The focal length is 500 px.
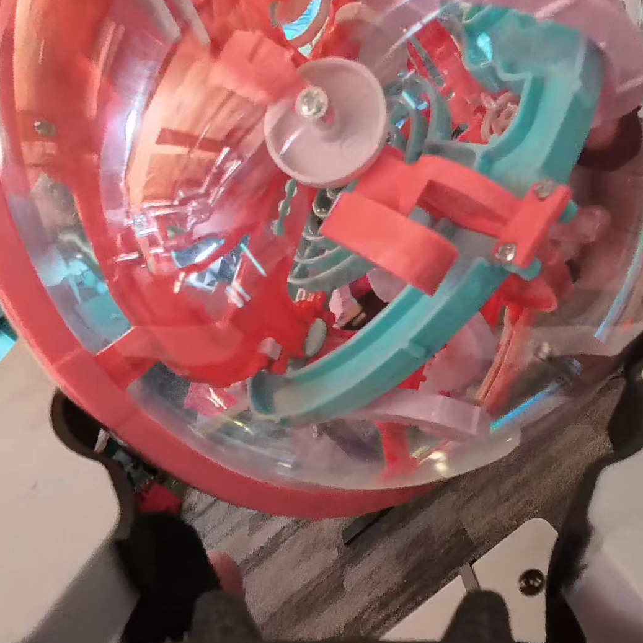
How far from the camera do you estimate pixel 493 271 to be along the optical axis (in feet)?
0.253

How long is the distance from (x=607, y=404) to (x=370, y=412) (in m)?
1.833

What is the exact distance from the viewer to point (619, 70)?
81 mm

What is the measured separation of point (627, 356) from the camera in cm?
10.0

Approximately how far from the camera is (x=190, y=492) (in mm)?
3688

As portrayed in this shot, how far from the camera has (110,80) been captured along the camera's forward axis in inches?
3.34

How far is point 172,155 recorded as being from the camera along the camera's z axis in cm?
8.5

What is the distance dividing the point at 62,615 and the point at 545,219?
8.3cm

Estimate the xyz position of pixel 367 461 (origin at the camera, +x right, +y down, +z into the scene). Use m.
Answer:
(0.009, 0.026, 0.091)

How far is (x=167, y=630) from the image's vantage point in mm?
84

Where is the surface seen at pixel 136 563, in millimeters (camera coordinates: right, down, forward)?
(-26, 35, 72)

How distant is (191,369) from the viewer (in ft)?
0.288

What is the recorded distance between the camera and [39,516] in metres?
0.072

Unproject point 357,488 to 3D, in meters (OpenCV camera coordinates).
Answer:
(0.007, 0.032, 0.094)
